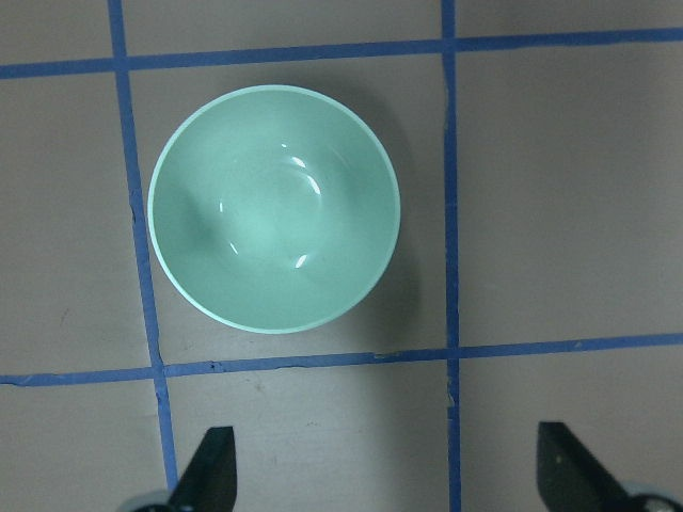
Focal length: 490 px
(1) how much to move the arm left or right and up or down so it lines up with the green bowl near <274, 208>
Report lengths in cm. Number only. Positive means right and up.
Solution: -6.6, 7.0
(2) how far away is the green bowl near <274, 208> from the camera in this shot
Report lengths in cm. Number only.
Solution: 37.1
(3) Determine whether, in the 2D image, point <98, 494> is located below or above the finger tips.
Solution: below
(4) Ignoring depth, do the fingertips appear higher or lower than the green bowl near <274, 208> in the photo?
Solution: lower
